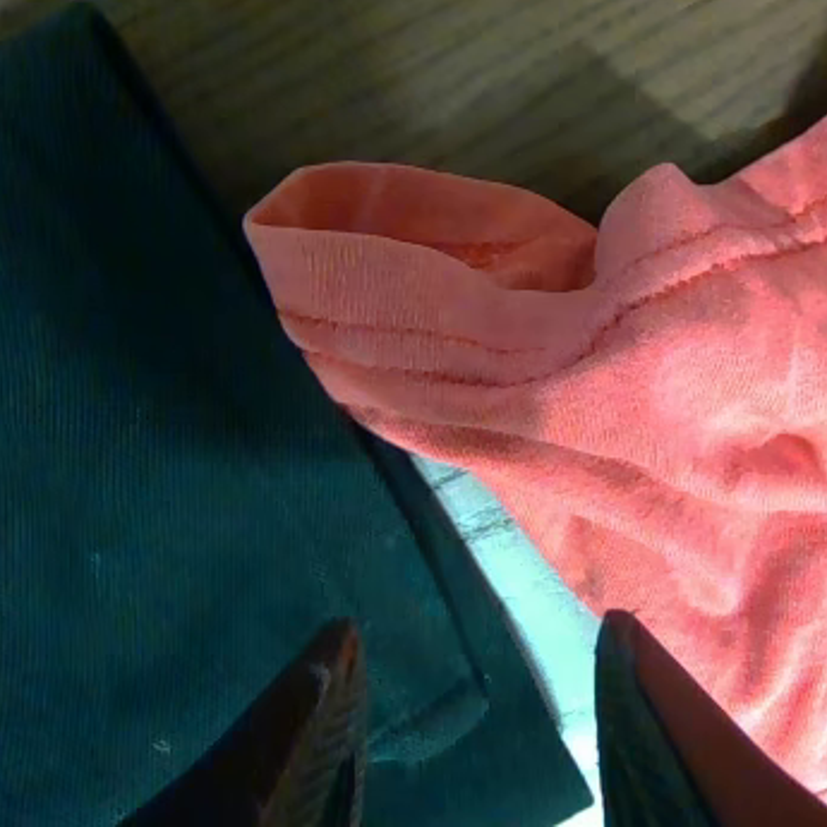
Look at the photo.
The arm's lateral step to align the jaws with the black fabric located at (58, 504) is 7.2 cm left.
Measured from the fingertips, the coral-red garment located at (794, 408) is 7.0 cm away.
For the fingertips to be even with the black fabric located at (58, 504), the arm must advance 4.1 cm.
